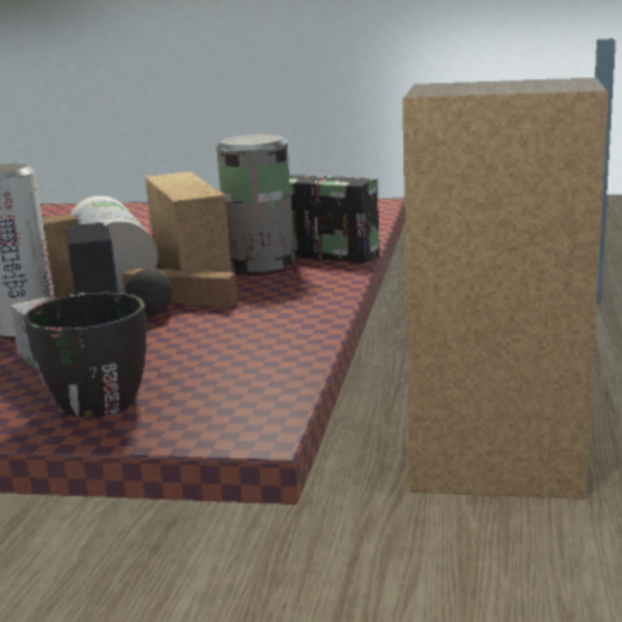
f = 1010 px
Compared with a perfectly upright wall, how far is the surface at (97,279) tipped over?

0°

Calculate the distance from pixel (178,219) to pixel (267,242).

0.092 m

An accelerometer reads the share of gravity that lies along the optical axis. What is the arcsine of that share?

18°

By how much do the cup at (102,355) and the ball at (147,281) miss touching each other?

0.131 m

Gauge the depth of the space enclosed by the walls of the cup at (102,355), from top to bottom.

0.057 m

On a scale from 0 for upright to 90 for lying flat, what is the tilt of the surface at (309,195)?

0°

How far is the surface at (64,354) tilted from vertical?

4°

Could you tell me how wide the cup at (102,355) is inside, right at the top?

0.073 m

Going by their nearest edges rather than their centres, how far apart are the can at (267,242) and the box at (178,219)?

0.008 m

